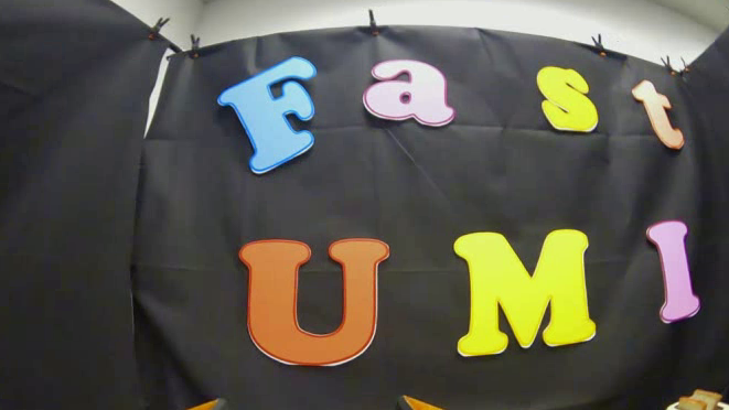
So which is further, the point at (503, 335) or the point at (522, 158)?

the point at (522, 158)

Find the distance between the point at (373, 114) and the camera.

~80.3 centimetres

The point at (340, 265) to the point at (245, 259), how far?

~19.6 centimetres

